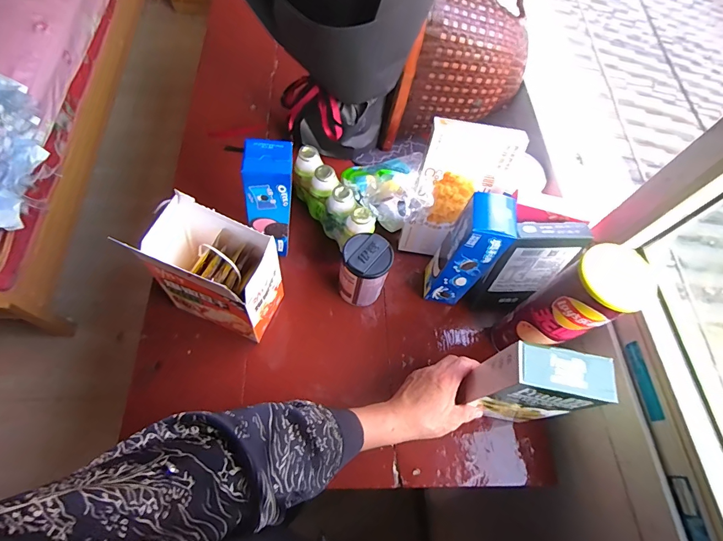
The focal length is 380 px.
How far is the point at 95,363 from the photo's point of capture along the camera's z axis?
4.277 feet

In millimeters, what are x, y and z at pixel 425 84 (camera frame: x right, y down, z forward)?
(96, -285, 614)

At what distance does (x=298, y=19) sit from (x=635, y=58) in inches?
24.85

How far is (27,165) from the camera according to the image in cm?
104.4

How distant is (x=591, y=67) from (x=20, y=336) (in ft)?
5.885

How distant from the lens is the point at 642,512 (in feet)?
1.301

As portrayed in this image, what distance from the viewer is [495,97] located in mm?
647

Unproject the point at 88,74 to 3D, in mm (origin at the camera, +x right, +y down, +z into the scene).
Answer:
(-1102, -785, 1504)

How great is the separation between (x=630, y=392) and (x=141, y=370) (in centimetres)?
59.1

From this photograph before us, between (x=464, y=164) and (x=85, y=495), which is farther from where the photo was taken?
(x=464, y=164)

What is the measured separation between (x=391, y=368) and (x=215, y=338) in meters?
0.249

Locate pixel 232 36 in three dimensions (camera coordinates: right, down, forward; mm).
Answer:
(-265, -471, 781)

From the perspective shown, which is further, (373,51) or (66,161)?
(66,161)

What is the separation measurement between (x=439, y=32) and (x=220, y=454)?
0.590m

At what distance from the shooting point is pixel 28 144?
1076 millimetres

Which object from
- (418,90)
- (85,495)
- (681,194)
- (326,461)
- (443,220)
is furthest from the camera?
(418,90)

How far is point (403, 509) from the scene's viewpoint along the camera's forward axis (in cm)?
121.3

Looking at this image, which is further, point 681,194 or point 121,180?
point 121,180

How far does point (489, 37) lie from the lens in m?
0.585

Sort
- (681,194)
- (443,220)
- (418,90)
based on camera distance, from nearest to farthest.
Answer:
(681,194) → (443,220) → (418,90)

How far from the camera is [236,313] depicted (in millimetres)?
433

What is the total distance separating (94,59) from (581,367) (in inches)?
80.03

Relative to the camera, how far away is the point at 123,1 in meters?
1.938
